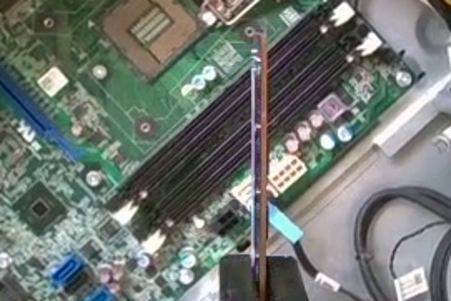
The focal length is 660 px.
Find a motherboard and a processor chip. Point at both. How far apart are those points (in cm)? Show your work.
Motherboard: pixel (39, 62), depth ≈ 34.8 cm
Processor chip: pixel (150, 25), depth ≈ 34.6 cm
Gap across the image ≈ 6.2 cm
Depth gap = 34.8 − 34.6 = 0.2 cm
Total distance = √(gap across the image² + depth gap²) = √(6.2² + 0.2²) = 6.2 cm
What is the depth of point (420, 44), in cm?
36.0
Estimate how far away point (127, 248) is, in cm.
35.4
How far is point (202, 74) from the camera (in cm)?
34.6
